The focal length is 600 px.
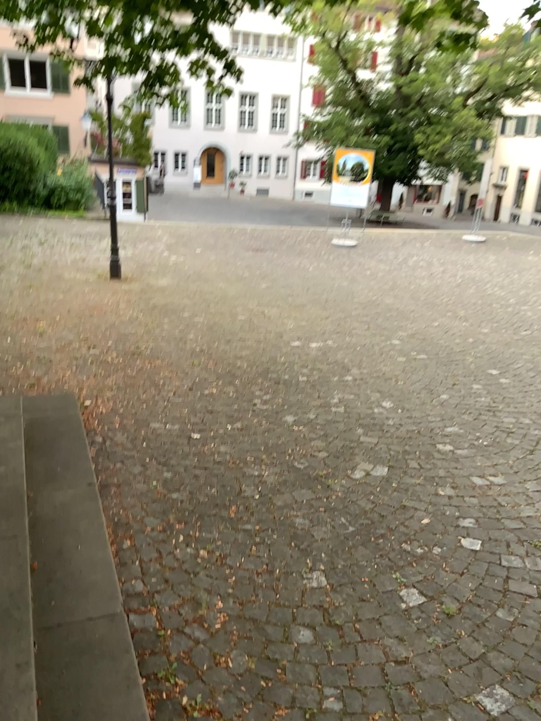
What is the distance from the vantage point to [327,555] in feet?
8.92

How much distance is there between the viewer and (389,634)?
2.27 metres

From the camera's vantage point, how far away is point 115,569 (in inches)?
97.9

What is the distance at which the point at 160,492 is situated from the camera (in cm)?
316

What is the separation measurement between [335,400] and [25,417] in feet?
7.23

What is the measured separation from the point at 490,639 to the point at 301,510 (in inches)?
42.7

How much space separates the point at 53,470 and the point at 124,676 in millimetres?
1371

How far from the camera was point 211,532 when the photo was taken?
9.32 ft

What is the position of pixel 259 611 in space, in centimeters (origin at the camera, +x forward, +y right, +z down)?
(236, -5, 99)

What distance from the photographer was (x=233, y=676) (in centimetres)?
204

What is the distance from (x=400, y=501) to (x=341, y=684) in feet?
4.19

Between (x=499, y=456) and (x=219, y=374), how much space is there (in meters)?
2.28

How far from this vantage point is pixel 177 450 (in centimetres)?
363

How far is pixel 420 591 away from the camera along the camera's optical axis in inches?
98.3

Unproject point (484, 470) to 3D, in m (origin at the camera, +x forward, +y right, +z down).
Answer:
(3.54, 1.25, 0.66)

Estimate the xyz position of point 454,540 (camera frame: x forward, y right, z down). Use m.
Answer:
(2.84, 0.86, 0.86)

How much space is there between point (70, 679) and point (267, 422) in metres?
2.33

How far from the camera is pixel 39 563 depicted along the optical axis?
95.1 inches
